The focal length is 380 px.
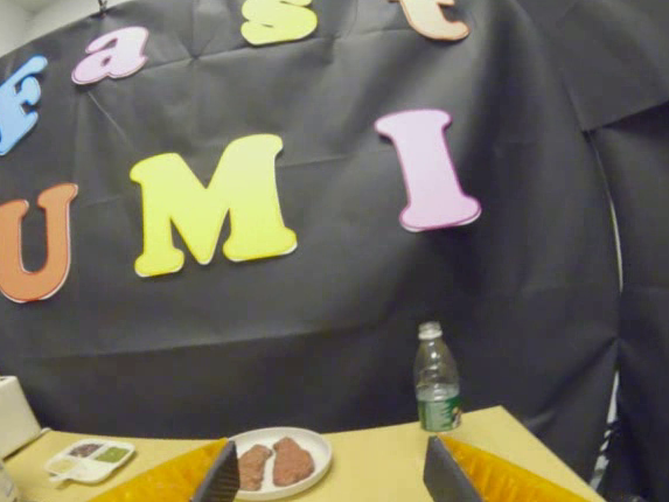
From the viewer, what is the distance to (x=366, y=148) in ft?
2.508

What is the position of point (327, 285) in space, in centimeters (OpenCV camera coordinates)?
(-1.3, 7.5, 71.9)

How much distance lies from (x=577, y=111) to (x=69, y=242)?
127.6 centimetres

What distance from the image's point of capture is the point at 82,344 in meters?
0.671

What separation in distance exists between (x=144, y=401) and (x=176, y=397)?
8.3 cm

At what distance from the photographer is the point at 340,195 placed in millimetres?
748

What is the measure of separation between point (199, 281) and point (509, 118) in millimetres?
811

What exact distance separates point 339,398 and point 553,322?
50.5cm

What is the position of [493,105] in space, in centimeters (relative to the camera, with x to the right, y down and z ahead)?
(36.8, -39.9, 76.2)

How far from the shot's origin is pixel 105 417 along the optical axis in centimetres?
65.2

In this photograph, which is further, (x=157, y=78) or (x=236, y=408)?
(x=157, y=78)

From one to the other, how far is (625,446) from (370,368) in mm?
756

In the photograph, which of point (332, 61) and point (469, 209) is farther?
point (332, 61)

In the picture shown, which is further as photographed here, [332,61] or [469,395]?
[332,61]

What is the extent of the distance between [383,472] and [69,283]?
0.773 m

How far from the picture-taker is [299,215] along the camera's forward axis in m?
0.748

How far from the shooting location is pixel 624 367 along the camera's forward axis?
65.6 cm

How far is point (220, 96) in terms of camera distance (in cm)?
78.7

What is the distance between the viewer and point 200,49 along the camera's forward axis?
0.796m

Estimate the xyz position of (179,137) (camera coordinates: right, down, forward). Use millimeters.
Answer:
(-349, -307, 771)

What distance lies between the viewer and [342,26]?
817 millimetres
